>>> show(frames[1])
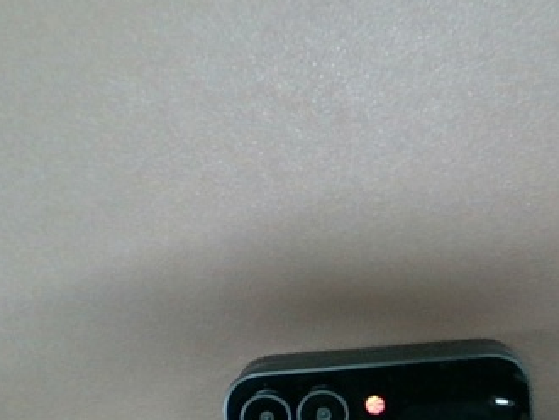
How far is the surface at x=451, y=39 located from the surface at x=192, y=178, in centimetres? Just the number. 7.0
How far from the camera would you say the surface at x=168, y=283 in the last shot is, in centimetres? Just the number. 16.5
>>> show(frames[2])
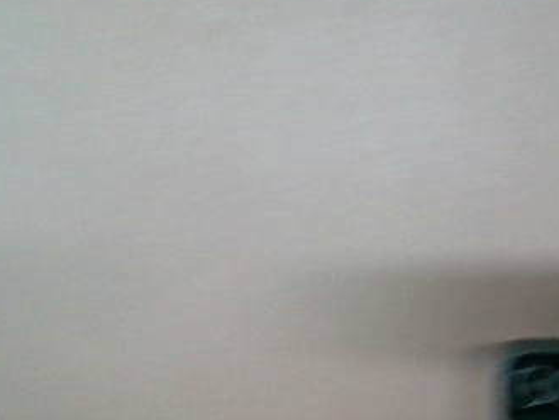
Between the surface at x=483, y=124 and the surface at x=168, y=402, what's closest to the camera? surface at x=483, y=124
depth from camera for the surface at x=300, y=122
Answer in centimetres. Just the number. 21.4
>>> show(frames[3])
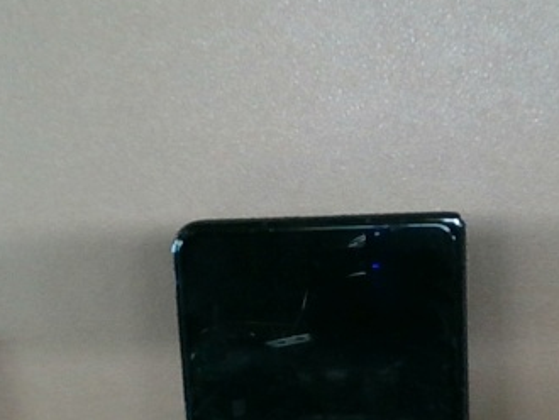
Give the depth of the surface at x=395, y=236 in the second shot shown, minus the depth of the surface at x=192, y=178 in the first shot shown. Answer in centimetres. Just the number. 4.3
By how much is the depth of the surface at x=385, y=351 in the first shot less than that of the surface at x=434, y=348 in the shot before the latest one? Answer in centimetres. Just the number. 5.1
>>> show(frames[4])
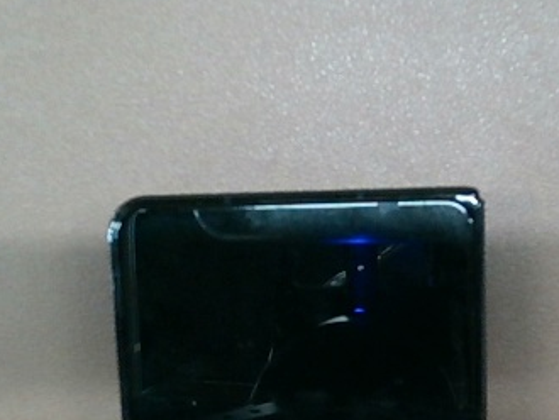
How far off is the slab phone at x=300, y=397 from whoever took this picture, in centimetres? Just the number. 11.9
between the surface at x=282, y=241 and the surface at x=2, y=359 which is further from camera surface at x=2, y=359
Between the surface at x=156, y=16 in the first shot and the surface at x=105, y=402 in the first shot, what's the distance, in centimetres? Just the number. 9.5
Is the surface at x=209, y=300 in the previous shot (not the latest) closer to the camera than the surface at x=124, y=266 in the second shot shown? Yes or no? yes
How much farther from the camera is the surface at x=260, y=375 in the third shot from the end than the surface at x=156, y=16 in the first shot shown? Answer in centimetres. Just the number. 5.8
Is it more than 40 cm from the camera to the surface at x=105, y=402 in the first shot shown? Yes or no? no
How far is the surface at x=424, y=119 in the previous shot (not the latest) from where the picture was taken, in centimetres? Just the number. 16.0
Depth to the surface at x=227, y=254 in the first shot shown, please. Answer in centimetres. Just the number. 16.3
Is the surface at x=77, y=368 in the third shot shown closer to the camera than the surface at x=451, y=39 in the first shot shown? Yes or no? no
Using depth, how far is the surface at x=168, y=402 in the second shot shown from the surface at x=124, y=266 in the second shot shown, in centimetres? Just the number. 5.0
